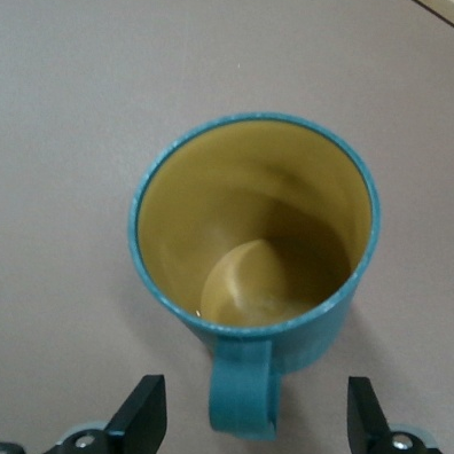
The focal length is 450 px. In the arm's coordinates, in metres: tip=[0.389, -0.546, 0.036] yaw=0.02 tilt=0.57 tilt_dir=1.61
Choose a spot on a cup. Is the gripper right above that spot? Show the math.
Cup: pixel (253, 235)
Where the gripper would land: (255, 412)
Offset right in the picture ≈ -0.005 m
Offset up in the picture ≈ 0.094 m
Picture right, in the arm's axes = (cos(yaw), sin(yaw)) = (cos(0.02), sin(0.02)) = (1.000, 0.020)
Picture up, in the arm's axes = (-sin(yaw), cos(yaw)) = (-0.020, 1.000)
Move = offset right * picture right + offset up * picture up = -0.005 * (1.000, 0.020) + 0.094 * (-0.020, 1.000) = (-0.007, 0.094) m
Target = tip + move = (0.389, -0.546) + (-0.007, 0.094) = (0.382, -0.452) m
Length of the move = sqrt((-0.007)^2 + 0.094^2) = 0.094 m
Lined up (within 0.02 m)? 0.094 >= 0.02, so no
